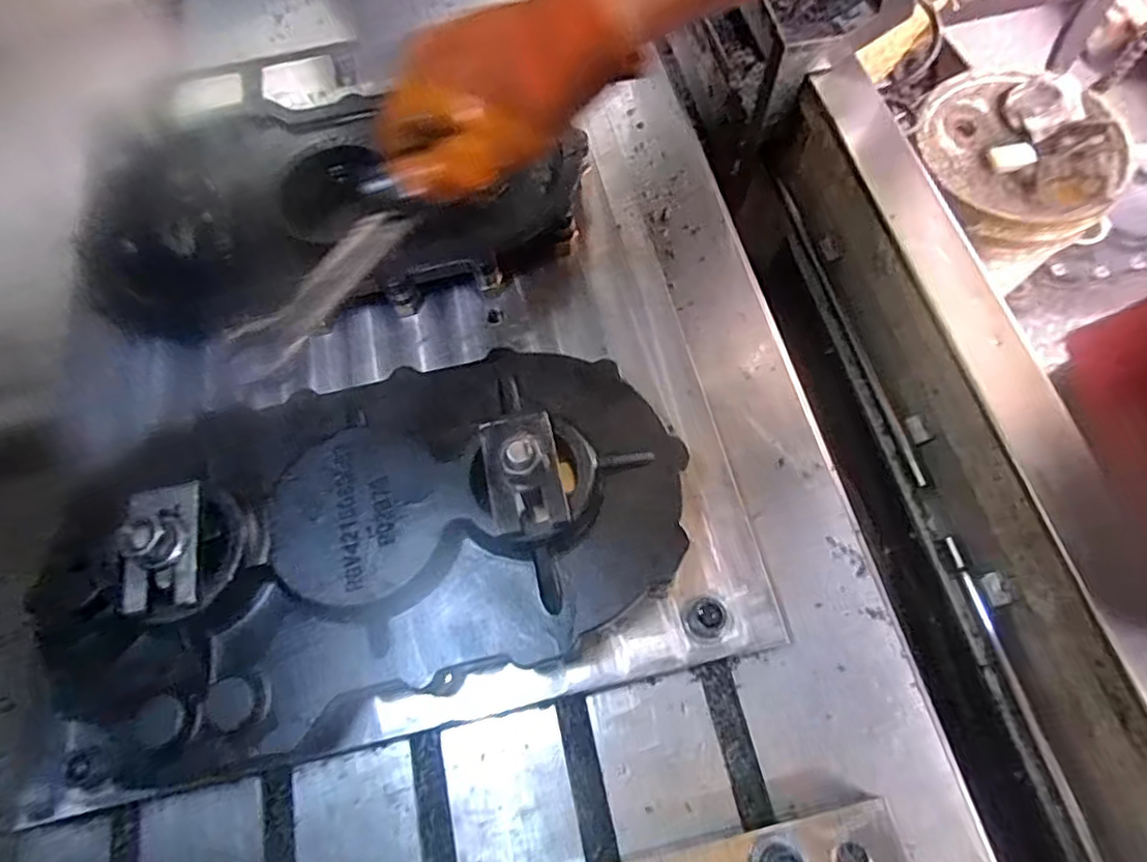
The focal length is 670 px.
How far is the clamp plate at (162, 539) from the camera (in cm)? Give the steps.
Opposite edges: (145, 491), (145, 613)
Real span ≈ 7.1 cm
Span in the image = 613 − 491 = 122 px
Distance = focal length × real span / span in the image = 670 × 7.1 / 122 = 39.0 cm
